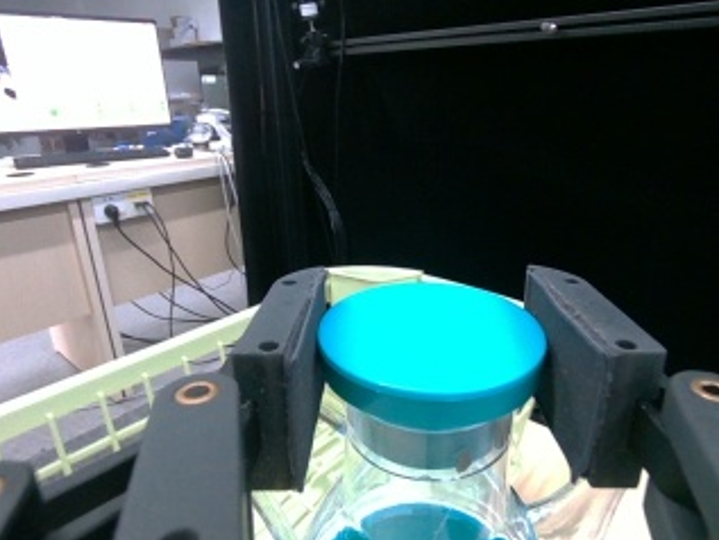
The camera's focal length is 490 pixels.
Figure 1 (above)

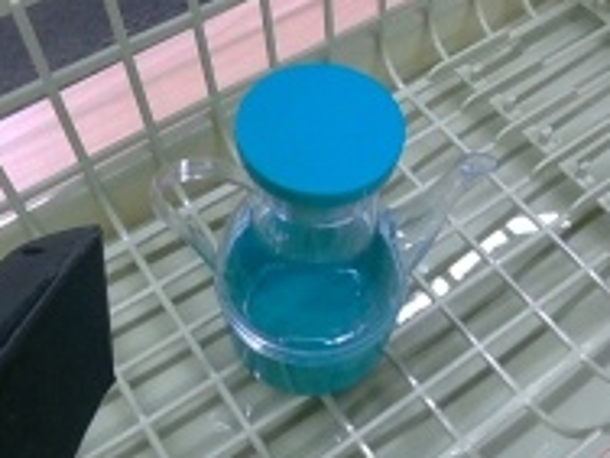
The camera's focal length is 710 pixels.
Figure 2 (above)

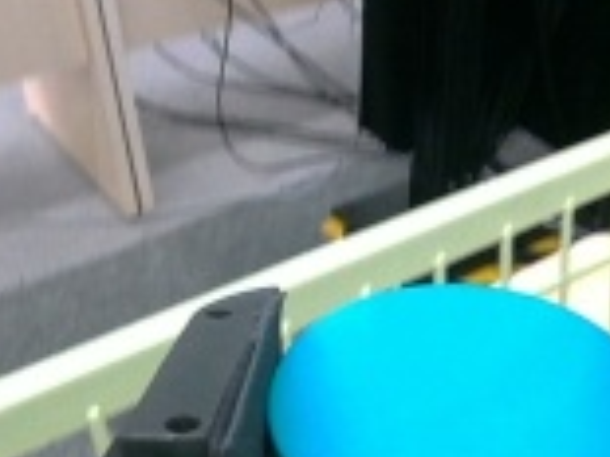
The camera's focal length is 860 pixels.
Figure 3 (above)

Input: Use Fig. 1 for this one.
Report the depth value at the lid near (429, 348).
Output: It's roughly 0.08 metres from the lens.
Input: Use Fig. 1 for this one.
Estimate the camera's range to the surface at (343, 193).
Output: Roughly 1.37 metres.
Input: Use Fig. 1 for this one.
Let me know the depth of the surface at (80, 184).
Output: About 1.38 metres from the camera.
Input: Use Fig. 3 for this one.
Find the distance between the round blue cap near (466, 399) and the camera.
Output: Around 0.08 metres.
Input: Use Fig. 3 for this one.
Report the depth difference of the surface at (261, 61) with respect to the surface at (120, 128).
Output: Around 0.31 metres deeper.
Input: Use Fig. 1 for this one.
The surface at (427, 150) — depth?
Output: I'd say 1.14 metres.
